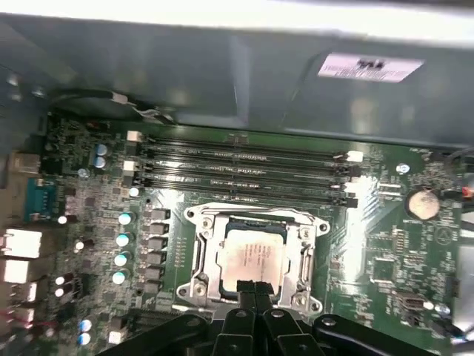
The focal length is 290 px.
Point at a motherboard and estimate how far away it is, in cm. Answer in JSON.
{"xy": [165, 214], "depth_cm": 20.8}
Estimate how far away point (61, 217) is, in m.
0.204
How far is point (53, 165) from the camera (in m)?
0.208
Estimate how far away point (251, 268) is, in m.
0.202
